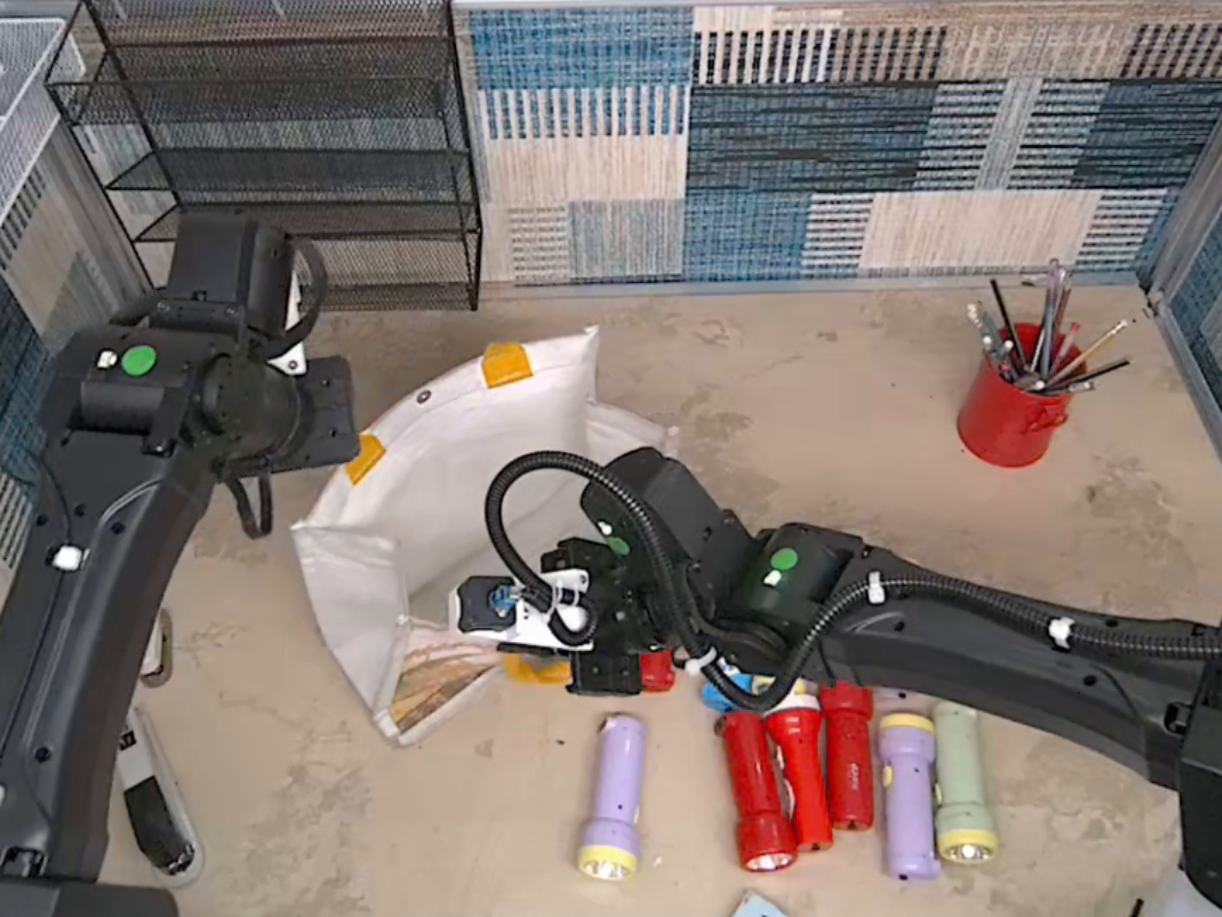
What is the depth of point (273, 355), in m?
0.63
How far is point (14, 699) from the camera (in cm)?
42.3
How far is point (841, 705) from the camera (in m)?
0.89
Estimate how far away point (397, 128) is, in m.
1.11
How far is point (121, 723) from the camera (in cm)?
45.8
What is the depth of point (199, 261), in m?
0.56
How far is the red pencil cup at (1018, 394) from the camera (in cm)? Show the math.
Physical size: about 14.7 cm
Edges: (985, 460), (1051, 328)
Apparent size = sqrt((1051 - 985)^2 + (460 - 328)^2) = 148 px
Focal length: about 1070 px
Distance from the camera = focal length * physical size / apparent size = 1070 * 14.7 / 148 = 106.3 cm
